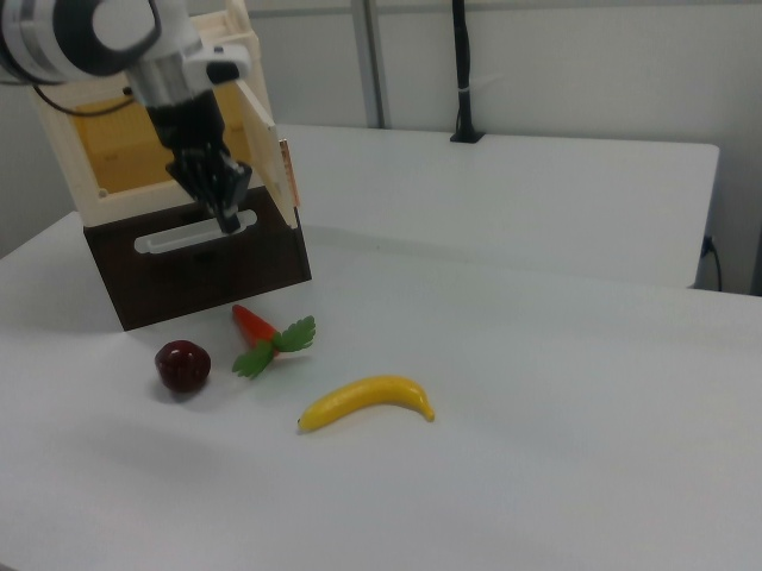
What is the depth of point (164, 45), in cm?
72.9
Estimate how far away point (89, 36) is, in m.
0.638
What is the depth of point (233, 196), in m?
0.831
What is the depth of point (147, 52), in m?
0.725
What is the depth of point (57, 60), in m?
0.649
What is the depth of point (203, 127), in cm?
78.7
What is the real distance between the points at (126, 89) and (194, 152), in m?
0.097
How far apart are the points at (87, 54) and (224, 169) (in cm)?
21.5
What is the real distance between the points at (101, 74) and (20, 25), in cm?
7.7
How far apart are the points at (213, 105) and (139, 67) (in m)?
0.088
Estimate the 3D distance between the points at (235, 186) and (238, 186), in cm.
0.7
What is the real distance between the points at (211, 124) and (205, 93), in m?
0.038
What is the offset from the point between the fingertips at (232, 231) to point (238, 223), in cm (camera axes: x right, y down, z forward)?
1.0, -0.9, -1.3
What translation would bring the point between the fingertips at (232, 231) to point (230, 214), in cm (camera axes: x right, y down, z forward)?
0.3, -1.8, -2.6
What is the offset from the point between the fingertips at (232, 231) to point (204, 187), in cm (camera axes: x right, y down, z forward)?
-2.5, -4.9, -4.2
